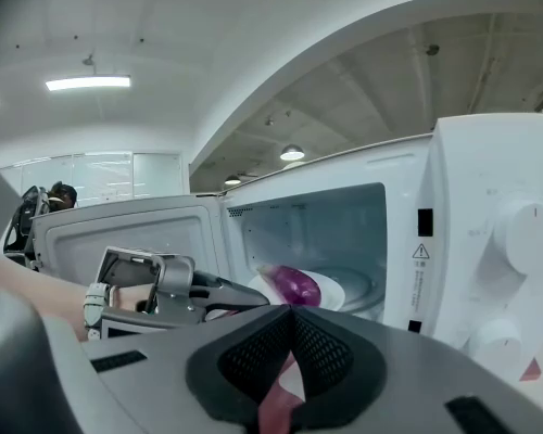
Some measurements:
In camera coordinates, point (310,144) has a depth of 4356 millimetres.
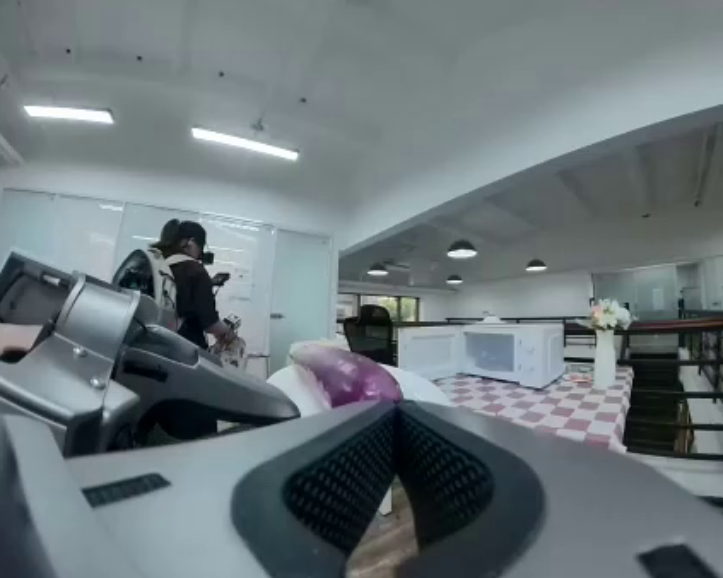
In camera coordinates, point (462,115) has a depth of 2142 millimetres.
